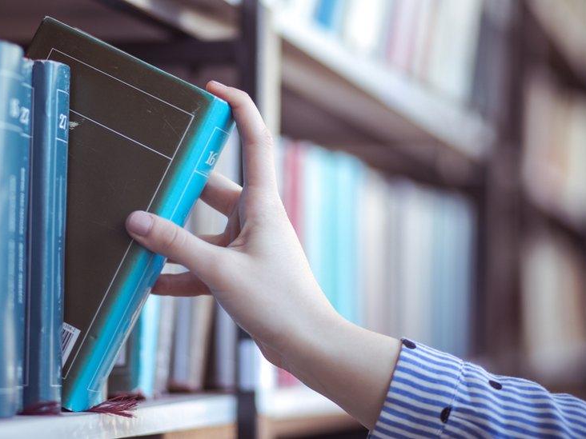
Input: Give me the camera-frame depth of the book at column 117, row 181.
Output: 0.859 meters.
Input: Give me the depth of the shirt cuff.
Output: 0.946 meters.
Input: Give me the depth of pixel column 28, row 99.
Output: 0.802 meters.
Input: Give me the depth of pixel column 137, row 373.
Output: 1.002 meters.
